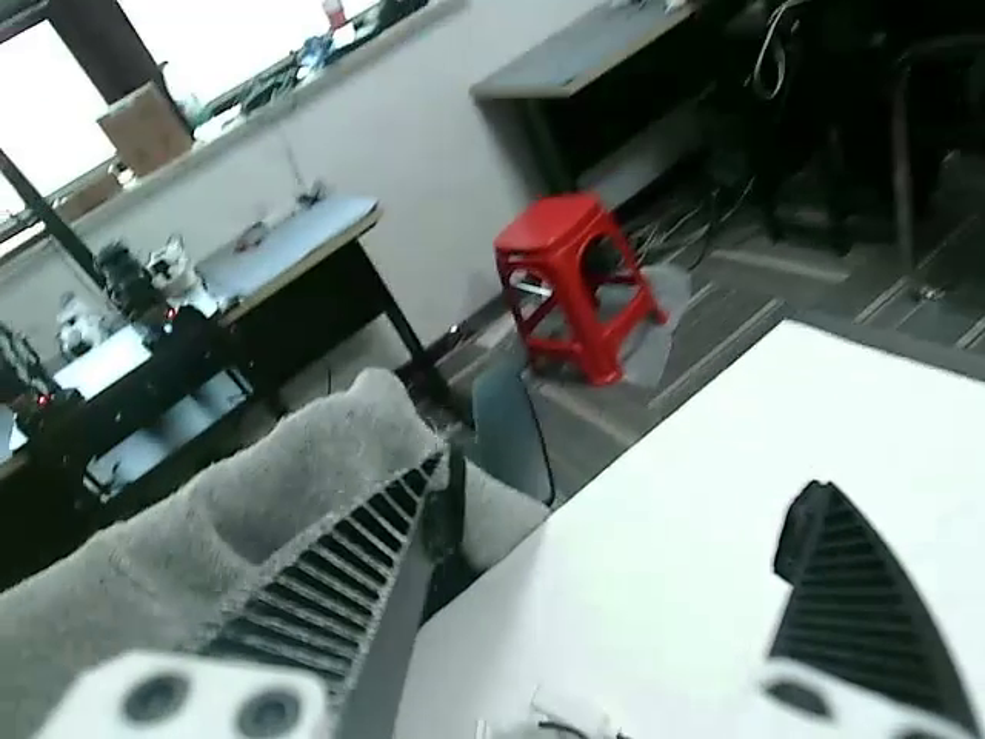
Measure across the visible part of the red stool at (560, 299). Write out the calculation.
Real size ≈ 38.5 cm
Opposite edges: (517, 323), (634, 261)
Apparent size = √((634 − 517)² + (323 − 261)²) = 132 px
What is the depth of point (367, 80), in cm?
201.6
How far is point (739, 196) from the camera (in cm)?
229.4
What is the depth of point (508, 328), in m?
2.359
